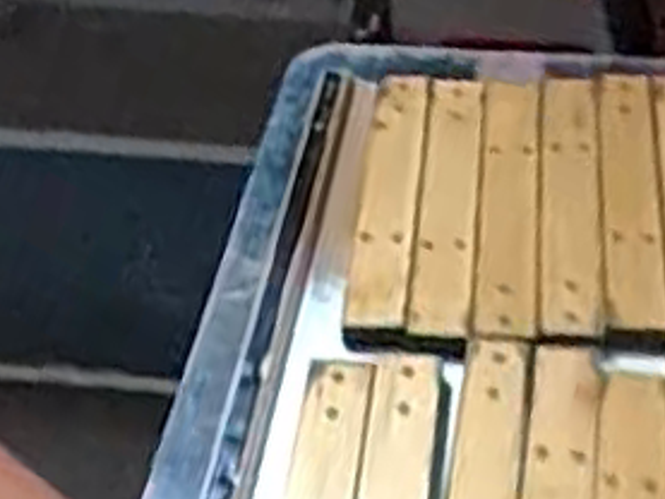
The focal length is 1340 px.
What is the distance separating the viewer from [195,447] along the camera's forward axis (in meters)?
0.727

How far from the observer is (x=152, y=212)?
1542 mm

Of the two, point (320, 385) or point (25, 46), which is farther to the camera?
point (25, 46)

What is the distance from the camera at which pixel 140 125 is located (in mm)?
1478

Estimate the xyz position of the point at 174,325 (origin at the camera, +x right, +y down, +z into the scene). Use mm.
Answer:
(-191, 91, 1639)

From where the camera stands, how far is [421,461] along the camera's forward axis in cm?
56.3

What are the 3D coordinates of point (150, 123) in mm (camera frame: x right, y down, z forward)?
(-199, -138, 1475)

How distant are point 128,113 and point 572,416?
3.241 ft

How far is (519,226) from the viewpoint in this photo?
0.661 meters

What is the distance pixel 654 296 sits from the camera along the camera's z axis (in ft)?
2.025

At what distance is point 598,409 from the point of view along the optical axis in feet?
1.868

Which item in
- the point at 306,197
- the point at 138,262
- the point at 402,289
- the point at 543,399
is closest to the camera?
the point at 543,399

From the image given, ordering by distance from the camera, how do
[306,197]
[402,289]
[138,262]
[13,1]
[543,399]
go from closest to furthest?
[543,399] → [402,289] → [306,197] → [13,1] → [138,262]

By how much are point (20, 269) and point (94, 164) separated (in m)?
0.216

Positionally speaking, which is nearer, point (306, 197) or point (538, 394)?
point (538, 394)

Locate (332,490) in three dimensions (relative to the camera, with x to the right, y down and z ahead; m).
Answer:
(0.000, 0.101, 0.569)

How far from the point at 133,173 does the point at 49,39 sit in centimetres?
17.2

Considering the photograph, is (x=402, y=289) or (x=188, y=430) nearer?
(x=402, y=289)

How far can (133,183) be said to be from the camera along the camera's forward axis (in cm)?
151.9

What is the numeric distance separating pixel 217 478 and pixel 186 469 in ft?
0.529

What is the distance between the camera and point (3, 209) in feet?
5.299

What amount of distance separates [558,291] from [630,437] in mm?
89

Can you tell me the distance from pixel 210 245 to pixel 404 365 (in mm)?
970
